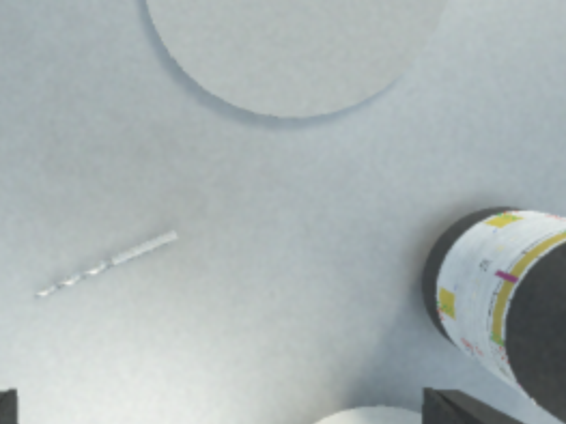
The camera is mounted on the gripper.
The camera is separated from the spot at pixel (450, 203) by twenty-nine centimetres.
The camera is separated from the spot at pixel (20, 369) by twenty-seven centimetres.
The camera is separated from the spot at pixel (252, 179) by twenty-eight centimetres.
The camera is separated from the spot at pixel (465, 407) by fifteen centimetres.
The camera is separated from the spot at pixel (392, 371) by twenty-nine centimetres.
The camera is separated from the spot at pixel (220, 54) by twenty-seven centimetres.
